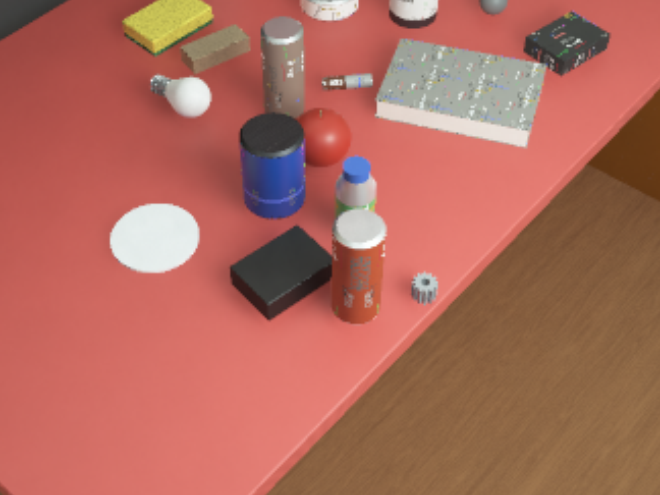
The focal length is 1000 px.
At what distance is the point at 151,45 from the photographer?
53.46 inches

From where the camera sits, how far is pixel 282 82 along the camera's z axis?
1.231 metres

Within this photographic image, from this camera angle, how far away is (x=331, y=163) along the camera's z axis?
3.964ft

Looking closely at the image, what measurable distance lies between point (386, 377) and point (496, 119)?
73.2 cm

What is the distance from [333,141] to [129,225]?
26.1 centimetres

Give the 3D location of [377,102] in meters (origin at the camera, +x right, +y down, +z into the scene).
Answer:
(0.061, -0.185, 1.275)

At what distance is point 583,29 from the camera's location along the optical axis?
136.8cm

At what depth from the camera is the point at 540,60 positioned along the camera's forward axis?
53.55 inches

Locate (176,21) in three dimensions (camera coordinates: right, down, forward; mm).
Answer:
(-216, -319, 1378)

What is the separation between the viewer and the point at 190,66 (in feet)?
4.413

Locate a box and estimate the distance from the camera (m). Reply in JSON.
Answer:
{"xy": [282, 271], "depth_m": 1.087}

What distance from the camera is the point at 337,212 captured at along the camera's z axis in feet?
3.723

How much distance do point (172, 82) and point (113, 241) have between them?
0.247m

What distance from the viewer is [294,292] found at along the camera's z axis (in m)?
1.080

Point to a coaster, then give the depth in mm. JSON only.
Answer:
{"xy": [155, 239], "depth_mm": 1150}
